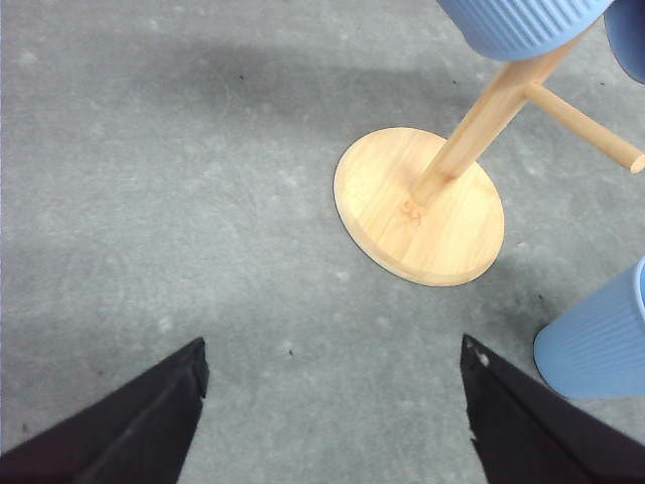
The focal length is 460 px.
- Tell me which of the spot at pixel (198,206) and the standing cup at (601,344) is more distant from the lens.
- the spot at pixel (198,206)
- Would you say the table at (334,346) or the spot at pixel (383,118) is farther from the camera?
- the spot at pixel (383,118)
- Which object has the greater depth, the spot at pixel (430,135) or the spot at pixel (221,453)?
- the spot at pixel (430,135)
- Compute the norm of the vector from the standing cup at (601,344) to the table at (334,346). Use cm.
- ~16.8 centimeters
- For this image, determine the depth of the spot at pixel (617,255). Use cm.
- ~43.7 centimeters
